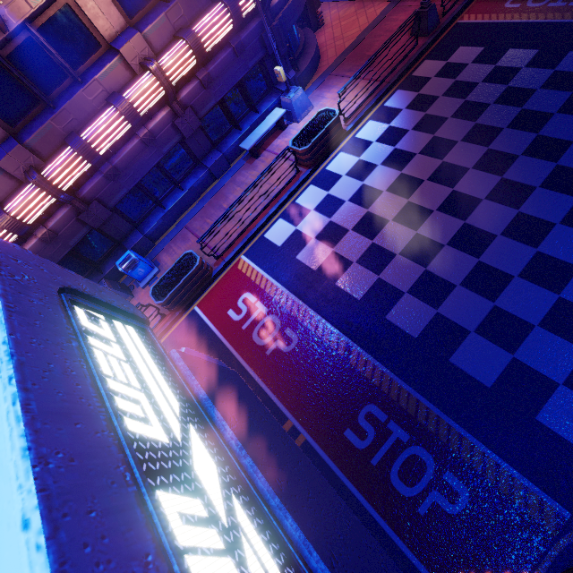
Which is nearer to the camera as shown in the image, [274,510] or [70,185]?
[274,510]

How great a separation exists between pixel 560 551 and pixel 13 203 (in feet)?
50.2

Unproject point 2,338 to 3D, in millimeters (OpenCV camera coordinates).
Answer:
(-860, 158, 867)

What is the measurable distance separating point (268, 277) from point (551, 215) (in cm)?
812

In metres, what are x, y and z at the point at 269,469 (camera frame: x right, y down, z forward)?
(-0.08, 0.88, 1.37)

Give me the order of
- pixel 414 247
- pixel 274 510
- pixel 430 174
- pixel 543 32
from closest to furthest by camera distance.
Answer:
pixel 274 510 → pixel 414 247 → pixel 430 174 → pixel 543 32

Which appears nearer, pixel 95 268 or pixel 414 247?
pixel 414 247

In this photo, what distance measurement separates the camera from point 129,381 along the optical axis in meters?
1.24

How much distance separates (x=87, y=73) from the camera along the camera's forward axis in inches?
354

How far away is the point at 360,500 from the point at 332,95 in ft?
48.9

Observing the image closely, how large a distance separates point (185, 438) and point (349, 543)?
0.93 meters

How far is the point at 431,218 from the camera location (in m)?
8.70

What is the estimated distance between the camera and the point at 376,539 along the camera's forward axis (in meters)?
6.00

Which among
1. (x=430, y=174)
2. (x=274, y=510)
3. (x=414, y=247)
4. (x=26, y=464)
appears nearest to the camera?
(x=26, y=464)

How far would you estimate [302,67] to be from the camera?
13.6 m

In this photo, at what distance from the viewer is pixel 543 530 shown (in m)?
5.21

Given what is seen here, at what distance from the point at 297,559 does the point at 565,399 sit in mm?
7533

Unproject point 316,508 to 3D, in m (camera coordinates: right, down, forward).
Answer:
(0.15, 1.09, 1.41)

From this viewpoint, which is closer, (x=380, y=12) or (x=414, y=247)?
(x=414, y=247)

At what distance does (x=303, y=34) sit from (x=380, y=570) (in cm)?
1900

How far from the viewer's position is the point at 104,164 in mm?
10258

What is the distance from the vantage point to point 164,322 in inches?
420

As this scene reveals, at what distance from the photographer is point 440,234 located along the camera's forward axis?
330 inches
